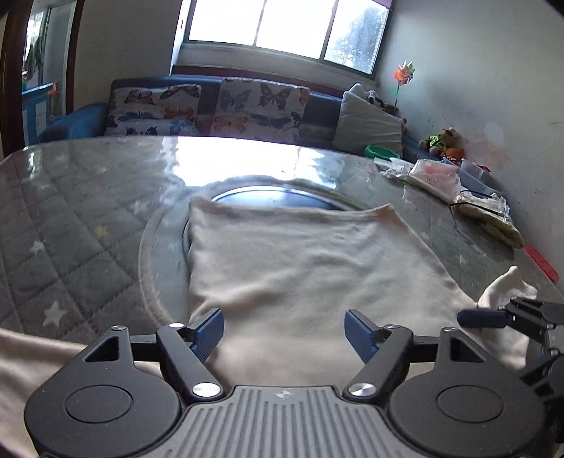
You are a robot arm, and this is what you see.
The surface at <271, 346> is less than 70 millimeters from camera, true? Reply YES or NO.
NO
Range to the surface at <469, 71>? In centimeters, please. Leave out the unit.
146.6
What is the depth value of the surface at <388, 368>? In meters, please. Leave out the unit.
0.068
